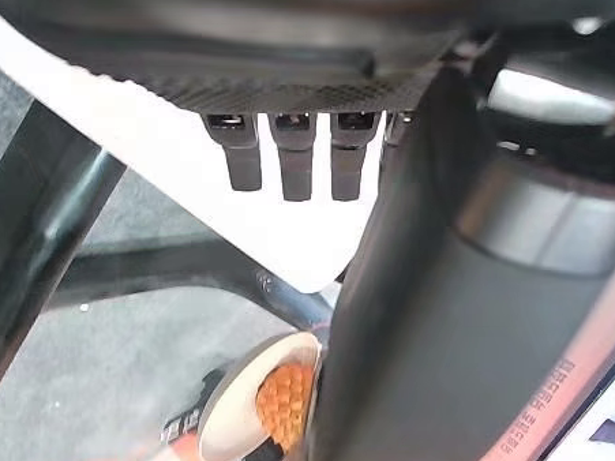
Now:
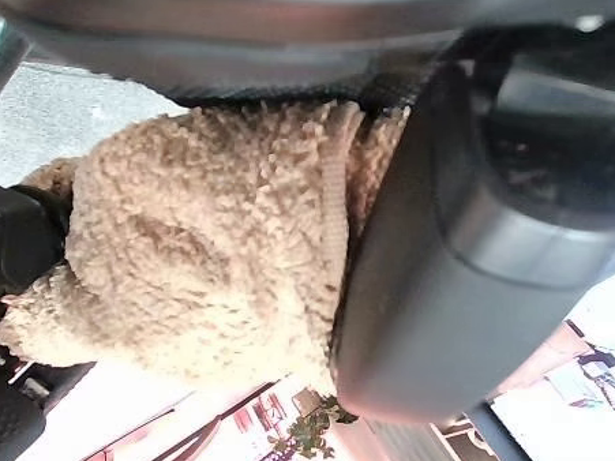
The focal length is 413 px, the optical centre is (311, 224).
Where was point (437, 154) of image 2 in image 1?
on the gripper
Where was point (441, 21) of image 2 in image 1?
on the gripper
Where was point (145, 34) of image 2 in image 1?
on the gripper
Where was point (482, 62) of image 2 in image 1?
on the gripper
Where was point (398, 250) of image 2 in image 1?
on the gripper
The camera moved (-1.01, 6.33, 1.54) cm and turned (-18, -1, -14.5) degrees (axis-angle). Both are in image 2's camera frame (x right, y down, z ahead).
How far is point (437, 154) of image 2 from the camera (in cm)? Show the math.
In image 1: it moves with the camera, so can't triangulate
Depth ≈ 5.9 cm
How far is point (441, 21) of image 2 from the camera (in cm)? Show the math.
In image 1: it moves with the camera, so can't triangulate
Depth ≈ 5.3 cm
